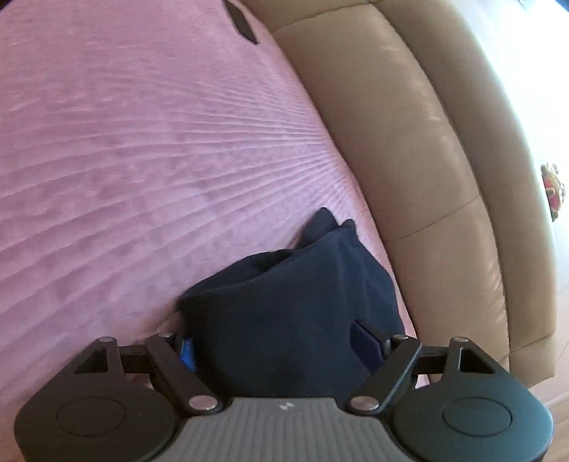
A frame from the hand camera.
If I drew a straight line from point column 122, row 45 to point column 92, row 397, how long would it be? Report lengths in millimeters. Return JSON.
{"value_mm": 191}
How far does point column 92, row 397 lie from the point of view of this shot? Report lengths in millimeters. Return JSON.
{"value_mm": 47}
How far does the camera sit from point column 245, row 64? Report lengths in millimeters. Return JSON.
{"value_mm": 315}
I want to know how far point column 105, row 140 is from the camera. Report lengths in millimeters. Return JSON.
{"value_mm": 102}
